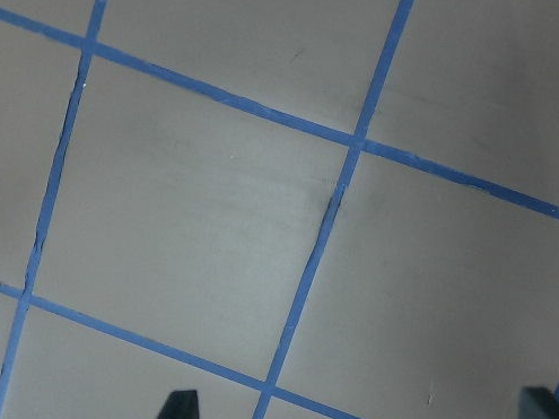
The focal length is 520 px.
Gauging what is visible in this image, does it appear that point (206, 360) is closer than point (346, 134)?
No

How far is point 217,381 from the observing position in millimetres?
487

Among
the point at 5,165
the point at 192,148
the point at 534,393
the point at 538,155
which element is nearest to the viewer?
the point at 534,393

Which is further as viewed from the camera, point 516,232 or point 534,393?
point 516,232

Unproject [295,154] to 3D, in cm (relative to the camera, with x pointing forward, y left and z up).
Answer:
(44.1, -1.3, 4.7)

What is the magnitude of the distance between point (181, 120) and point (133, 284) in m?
0.155

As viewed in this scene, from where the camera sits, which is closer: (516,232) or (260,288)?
(516,232)

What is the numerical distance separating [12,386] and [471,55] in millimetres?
517

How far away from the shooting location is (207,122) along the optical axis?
449 millimetres

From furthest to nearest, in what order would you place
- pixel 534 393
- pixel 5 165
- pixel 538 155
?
1. pixel 5 165
2. pixel 538 155
3. pixel 534 393

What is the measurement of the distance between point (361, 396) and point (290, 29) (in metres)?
0.325

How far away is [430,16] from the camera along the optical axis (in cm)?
40.7

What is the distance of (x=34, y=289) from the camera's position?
19.71 inches

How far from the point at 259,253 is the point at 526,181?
0.233m

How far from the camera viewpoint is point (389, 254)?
17.42 inches

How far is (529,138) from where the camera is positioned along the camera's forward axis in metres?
0.409

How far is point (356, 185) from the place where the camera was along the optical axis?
0.437 metres

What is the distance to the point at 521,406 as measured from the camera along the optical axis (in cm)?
13.9

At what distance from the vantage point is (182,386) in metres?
0.493

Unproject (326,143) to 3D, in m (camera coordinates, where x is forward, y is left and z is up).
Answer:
(0.436, -0.040, 0.055)

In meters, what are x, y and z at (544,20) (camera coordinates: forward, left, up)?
(0.393, -0.207, 0.147)

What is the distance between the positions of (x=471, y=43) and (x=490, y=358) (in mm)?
266

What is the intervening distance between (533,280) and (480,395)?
0.113 meters
